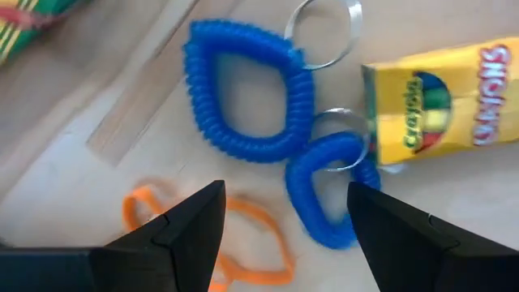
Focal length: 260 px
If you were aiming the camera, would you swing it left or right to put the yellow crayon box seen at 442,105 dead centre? right
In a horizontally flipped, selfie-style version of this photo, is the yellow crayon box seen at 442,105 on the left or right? left
